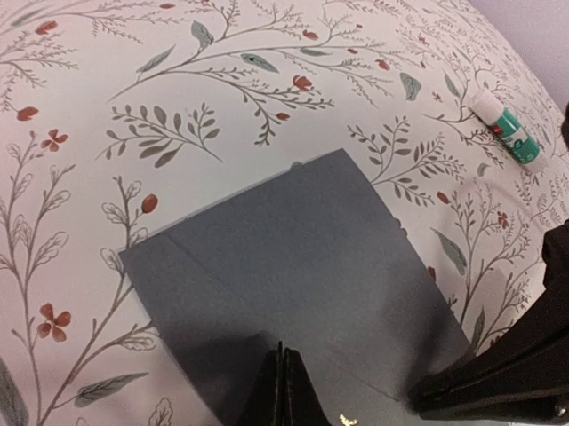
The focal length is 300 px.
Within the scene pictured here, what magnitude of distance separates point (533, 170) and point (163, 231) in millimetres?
285

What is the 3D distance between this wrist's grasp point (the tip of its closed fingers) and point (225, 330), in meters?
0.022

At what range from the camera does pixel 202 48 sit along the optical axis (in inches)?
5.81

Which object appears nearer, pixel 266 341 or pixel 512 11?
pixel 266 341

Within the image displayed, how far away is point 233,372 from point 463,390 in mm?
85

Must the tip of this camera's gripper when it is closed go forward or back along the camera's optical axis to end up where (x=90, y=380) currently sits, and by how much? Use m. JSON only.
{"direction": "back", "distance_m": 0.017}

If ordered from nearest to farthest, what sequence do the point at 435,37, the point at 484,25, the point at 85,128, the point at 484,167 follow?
the point at 85,128, the point at 484,167, the point at 435,37, the point at 484,25

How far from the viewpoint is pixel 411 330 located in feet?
0.383

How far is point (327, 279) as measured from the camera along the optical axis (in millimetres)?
116

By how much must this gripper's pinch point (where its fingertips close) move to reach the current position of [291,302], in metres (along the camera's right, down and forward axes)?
(0.003, -0.017, 0.014)

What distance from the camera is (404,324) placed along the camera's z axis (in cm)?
11.7

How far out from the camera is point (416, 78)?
0.200 metres

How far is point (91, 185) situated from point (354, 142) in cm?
12.4

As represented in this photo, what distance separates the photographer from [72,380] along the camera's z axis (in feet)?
0.244

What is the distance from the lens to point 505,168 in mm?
197

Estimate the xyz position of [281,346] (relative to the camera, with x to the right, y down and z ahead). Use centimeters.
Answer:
(0.0, 4.5, 9.2)

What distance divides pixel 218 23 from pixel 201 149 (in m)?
0.097

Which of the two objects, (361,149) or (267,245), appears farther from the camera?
(361,149)

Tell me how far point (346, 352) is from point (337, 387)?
14 mm

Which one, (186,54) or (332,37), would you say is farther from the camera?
(332,37)

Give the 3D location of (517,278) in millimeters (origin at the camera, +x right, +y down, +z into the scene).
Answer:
(155, 46, 154)

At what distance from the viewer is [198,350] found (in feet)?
0.303

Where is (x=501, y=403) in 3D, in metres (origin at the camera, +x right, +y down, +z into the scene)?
(0.090, 0.080, 0.083)

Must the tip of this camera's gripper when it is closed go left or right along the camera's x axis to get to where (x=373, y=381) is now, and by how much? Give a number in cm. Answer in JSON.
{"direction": "right", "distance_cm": 3.6}

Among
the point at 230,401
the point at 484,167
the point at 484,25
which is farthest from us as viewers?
the point at 484,25

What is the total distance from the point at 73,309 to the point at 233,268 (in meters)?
0.061

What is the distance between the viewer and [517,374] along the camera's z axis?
2.80 inches
